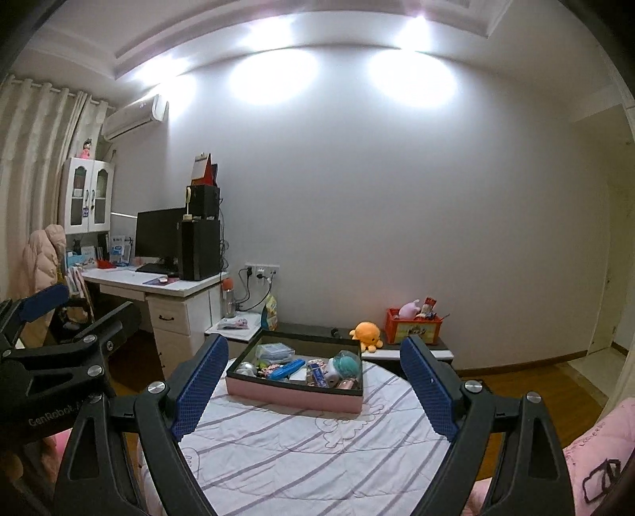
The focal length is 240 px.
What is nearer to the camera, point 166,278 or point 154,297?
point 154,297

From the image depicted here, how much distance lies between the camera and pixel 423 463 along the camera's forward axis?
26.5 centimetres

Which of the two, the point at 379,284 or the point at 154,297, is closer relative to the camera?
the point at 154,297

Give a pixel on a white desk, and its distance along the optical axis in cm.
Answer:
(158,289), 113.5 cm

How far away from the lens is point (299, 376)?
501mm

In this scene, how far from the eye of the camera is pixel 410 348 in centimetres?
10.7

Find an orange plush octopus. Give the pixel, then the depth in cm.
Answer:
(366, 333), 127.7 cm

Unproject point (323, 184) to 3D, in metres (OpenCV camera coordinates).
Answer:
(0.070, -0.547, 1.460)

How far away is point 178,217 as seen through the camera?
1.45 m

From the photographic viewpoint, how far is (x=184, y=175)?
62.23 inches

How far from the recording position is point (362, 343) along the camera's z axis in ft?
4.24

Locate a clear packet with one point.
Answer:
(274, 351)

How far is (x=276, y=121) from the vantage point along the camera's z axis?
1.43m

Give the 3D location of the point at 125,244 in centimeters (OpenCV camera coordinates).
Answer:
(-168.6, -25.1, 172.2)

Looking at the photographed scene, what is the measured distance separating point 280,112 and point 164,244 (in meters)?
1.22

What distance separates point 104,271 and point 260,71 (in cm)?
198.3

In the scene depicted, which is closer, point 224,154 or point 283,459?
point 283,459

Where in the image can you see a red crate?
[412,331]

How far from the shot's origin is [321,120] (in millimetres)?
1390

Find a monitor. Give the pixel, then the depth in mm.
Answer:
(158, 234), 1495 mm

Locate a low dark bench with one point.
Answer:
[313, 331]

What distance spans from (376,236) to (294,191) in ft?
1.93

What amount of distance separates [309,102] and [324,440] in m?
1.77
